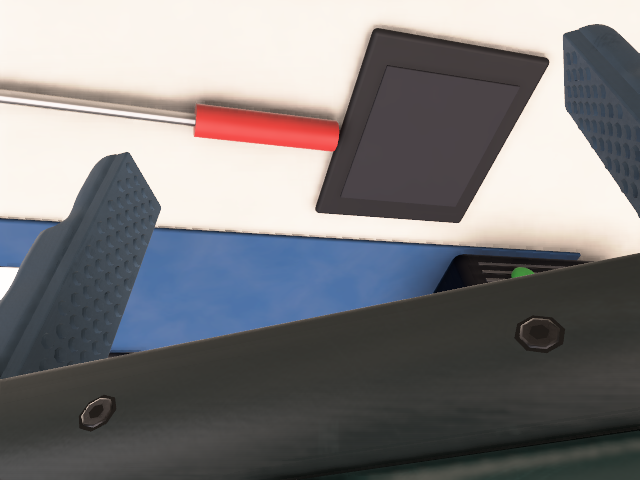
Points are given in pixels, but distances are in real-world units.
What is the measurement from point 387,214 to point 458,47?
123 mm

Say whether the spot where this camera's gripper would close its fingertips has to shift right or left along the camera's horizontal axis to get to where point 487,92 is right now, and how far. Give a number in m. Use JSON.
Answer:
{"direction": "right", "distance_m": 0.092}

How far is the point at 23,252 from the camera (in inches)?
14.49

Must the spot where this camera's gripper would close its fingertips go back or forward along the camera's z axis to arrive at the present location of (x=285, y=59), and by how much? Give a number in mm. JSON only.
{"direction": "forward", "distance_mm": 159}

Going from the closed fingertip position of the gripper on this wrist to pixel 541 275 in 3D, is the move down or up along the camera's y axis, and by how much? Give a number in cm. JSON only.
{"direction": "down", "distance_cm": 3.3}

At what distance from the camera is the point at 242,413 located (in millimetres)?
62

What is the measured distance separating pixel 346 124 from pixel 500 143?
0.104 m

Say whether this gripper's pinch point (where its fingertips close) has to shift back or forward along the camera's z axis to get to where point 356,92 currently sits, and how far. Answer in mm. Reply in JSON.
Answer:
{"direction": "forward", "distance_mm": 174}

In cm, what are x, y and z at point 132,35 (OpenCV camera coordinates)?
(-9.3, -10.1, 28.5)

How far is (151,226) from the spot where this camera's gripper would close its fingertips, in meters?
0.057

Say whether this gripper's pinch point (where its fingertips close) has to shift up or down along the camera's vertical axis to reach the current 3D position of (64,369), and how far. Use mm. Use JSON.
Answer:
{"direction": "down", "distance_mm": 46}

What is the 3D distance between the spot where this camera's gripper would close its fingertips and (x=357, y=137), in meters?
0.199

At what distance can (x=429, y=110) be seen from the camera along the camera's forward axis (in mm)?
339

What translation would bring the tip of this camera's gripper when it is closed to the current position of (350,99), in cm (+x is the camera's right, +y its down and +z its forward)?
(1.2, -5.1, 18.0)

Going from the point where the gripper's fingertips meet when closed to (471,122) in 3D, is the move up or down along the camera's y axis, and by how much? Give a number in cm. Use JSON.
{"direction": "up", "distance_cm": 4.3}

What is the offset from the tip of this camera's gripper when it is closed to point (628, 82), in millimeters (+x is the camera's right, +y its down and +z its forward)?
(54, -1, -40)

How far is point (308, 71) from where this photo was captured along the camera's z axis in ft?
1.036

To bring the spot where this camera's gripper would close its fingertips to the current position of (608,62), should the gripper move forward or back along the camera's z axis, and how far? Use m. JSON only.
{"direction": "back", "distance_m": 0.032}

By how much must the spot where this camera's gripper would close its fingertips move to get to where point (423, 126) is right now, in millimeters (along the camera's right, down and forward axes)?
(57, -39, 197)

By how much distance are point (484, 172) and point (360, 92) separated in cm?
11.2
